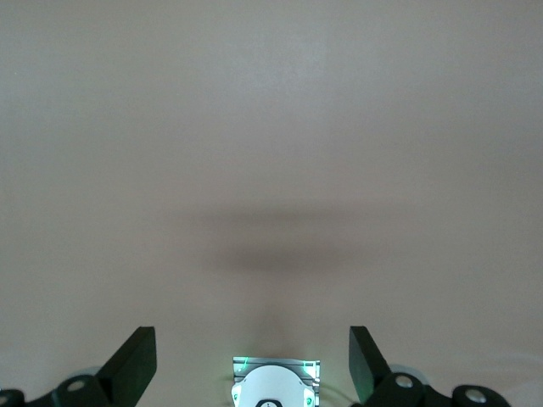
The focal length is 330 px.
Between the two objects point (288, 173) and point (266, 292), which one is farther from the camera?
point (266, 292)

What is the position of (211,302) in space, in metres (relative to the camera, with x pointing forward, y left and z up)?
(0.703, 0.134, -0.204)

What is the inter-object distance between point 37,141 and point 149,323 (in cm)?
43.9

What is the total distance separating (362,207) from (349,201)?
2.9 cm

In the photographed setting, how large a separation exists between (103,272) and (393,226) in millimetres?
608

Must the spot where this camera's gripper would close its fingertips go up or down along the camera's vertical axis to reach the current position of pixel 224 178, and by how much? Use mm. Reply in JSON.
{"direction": "up", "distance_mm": 117}

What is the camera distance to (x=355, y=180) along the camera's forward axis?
61.8 centimetres

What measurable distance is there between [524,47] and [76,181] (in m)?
0.85

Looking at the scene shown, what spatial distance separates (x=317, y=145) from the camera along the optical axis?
1.989ft

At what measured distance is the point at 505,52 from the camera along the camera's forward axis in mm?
549

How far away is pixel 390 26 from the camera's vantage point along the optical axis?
1.802 feet

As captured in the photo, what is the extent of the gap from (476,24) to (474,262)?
43.0 centimetres

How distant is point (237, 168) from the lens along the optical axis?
62.6 cm

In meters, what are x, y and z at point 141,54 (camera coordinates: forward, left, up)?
(0.585, 0.238, 0.273)

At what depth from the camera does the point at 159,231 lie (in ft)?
2.20

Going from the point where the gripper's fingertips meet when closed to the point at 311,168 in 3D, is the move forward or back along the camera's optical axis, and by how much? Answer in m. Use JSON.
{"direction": "forward", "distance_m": 0.453}

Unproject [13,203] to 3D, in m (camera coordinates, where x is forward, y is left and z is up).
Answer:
(0.672, 0.537, 0.009)

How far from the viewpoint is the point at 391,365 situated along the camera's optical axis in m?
0.71

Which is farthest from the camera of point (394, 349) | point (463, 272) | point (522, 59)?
point (394, 349)

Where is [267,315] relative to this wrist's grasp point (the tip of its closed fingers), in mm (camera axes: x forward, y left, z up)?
(539, 4, -170)

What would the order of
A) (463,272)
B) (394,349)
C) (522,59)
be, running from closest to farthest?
1. (522,59)
2. (463,272)
3. (394,349)

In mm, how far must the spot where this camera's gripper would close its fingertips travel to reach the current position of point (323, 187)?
483

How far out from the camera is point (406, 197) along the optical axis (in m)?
0.62

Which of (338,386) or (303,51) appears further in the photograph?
(338,386)

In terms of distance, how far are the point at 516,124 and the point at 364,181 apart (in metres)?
0.28

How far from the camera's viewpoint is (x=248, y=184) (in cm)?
63.3

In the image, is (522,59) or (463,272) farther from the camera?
(463,272)
